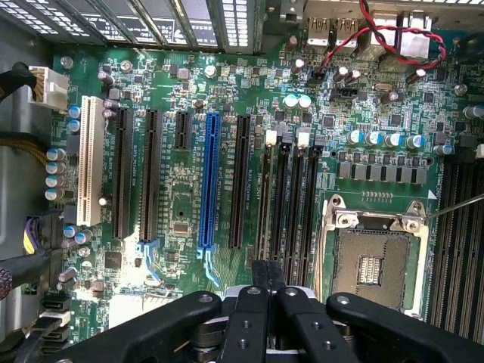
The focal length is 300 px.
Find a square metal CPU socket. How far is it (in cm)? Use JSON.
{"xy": [372, 253], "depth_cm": 20.6}
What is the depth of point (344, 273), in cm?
20.7
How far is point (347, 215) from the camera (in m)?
0.20
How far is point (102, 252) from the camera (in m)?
0.21
